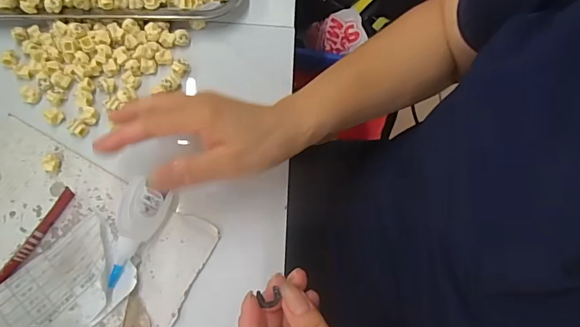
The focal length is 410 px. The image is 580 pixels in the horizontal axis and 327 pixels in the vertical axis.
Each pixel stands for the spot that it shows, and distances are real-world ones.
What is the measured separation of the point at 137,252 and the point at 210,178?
9.1 centimetres

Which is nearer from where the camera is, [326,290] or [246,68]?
[246,68]

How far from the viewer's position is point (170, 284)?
1.017 feet

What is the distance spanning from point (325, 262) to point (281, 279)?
254mm

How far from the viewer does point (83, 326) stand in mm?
284

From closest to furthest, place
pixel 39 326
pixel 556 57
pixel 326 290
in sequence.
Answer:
pixel 556 57 → pixel 39 326 → pixel 326 290

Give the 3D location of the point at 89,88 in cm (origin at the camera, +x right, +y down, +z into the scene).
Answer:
(-18.6, -6.9, 36.9)

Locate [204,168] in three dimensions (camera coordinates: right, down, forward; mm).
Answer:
(-62, 4, 291)

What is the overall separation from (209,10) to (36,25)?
0.171 metres

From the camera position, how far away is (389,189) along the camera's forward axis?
0.529 m

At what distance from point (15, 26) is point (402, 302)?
1.657 ft

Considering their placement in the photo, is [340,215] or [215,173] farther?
[340,215]

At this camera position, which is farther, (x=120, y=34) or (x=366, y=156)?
(x=366, y=156)

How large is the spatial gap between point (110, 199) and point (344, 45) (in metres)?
0.508

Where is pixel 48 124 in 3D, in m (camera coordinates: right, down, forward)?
(-0.221, -0.036, 0.357)

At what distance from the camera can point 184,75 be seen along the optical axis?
1.288 ft

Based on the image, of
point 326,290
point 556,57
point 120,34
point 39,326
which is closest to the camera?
point 556,57

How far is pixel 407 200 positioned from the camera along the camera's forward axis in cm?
52.2

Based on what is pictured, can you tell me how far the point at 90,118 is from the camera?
358mm

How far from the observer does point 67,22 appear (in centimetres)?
39.2

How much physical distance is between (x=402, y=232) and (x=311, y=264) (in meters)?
0.117

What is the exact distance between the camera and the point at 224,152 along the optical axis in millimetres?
295

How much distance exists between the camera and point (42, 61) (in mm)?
376
